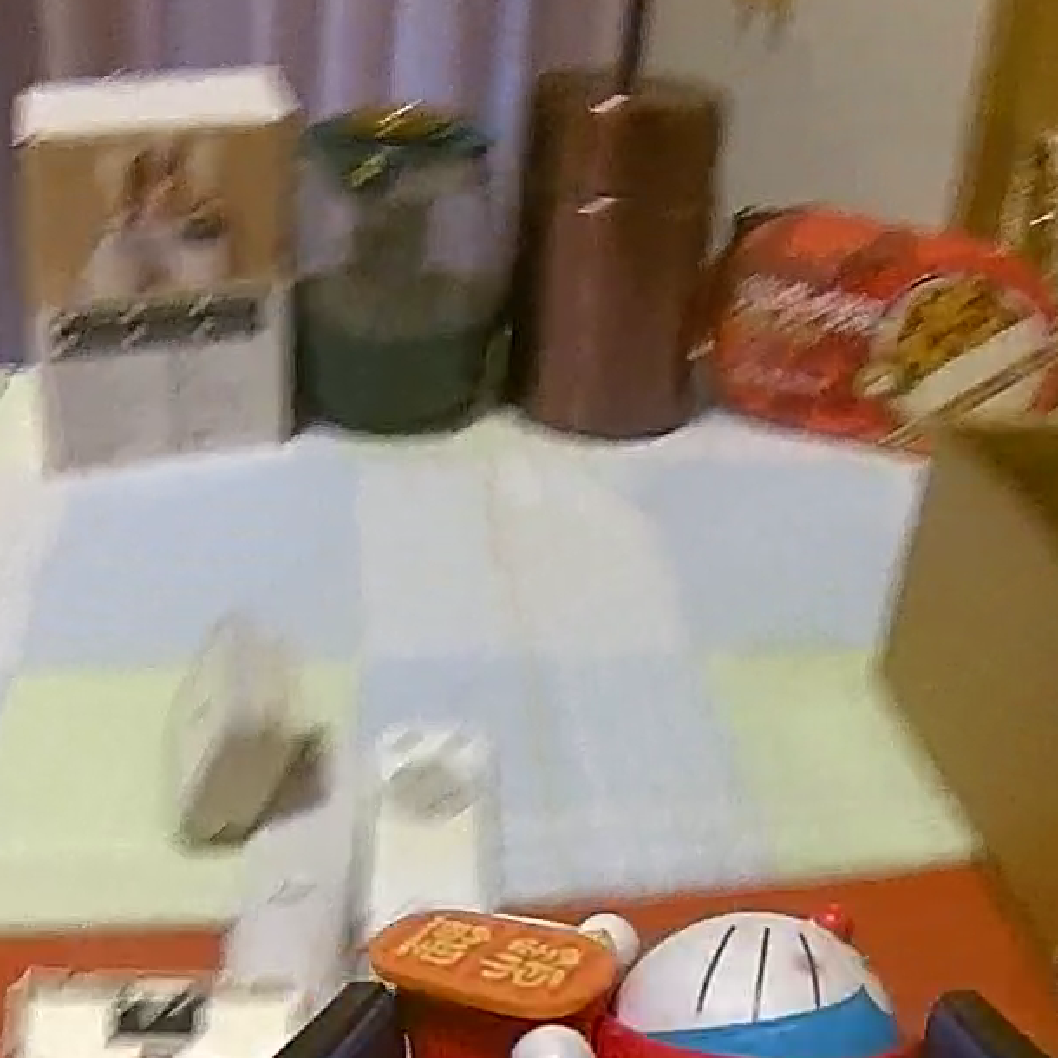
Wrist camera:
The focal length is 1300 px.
**What would you say the width of the brown canister @ [620, 202] is?**
The real-world width of the brown canister @ [620, 202] is close to 0.103 m.

**What's the range from the camera to the brown canister @ [620, 202]?**
The brown canister @ [620, 202] appears at a camera distance of 0.642 m.

